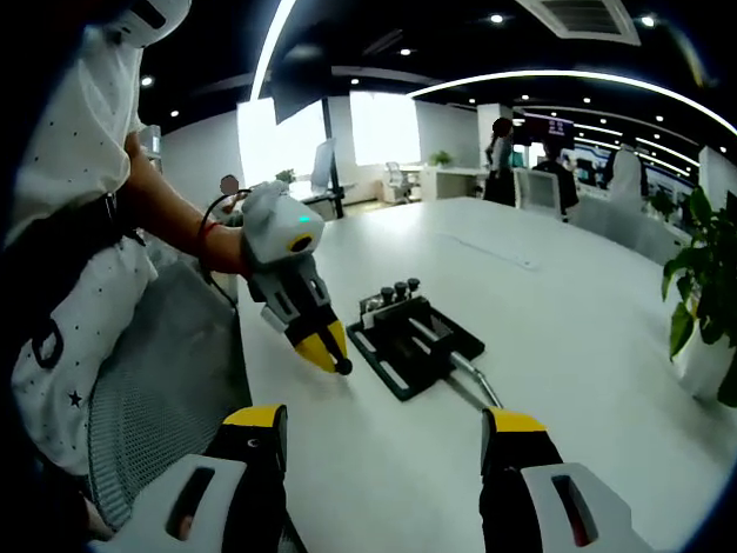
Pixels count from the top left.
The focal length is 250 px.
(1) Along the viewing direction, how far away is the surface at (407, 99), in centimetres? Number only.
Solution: 435.3
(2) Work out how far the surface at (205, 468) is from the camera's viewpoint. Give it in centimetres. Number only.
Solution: 4.6
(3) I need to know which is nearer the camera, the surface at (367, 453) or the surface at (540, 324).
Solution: surface at (367, 453)
